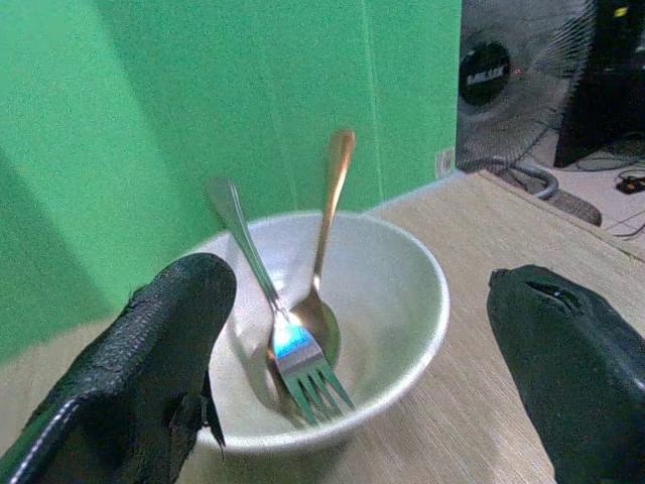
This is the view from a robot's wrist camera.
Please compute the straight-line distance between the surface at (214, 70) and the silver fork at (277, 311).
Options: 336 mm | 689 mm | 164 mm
164 mm
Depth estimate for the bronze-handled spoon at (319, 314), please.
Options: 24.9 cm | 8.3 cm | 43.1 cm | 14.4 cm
24.9 cm
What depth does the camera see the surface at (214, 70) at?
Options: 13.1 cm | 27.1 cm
27.1 cm
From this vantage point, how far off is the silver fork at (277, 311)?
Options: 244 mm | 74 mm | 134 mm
244 mm
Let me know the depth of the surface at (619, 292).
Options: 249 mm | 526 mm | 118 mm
249 mm
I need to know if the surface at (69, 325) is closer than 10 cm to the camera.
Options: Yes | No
No
